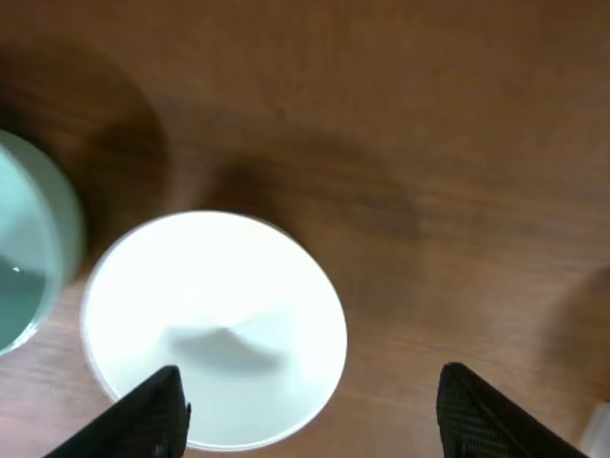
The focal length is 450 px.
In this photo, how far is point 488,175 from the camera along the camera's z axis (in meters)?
0.226

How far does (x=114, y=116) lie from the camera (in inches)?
9.21

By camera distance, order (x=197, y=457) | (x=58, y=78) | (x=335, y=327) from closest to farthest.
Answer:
(x=335, y=327) → (x=58, y=78) → (x=197, y=457)

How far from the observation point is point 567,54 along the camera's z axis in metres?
0.209

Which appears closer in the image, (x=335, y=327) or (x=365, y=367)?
(x=335, y=327)

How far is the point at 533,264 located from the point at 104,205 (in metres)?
0.232

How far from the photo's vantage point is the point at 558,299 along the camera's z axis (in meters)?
0.238

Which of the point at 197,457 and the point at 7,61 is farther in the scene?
the point at 197,457

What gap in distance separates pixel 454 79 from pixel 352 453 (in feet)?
0.724

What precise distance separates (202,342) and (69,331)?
80mm

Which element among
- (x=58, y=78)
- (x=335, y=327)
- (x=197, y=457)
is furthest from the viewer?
(x=197, y=457)

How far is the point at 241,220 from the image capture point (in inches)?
7.58

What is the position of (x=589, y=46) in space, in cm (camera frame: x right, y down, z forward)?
(13.5, -8.7, 20.8)

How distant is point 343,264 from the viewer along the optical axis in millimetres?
243

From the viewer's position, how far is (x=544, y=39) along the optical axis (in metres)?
0.209

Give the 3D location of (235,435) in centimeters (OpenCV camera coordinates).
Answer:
(-3.5, 10.4, 22.6)

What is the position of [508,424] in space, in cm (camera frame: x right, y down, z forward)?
(3.0, 2.9, 6.6)

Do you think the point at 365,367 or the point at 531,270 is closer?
the point at 531,270

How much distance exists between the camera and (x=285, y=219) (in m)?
0.240

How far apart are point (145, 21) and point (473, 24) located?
0.159 metres

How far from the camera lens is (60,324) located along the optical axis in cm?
26.5

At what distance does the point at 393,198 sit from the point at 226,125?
9.4 centimetres

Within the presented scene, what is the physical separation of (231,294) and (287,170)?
0.075 meters
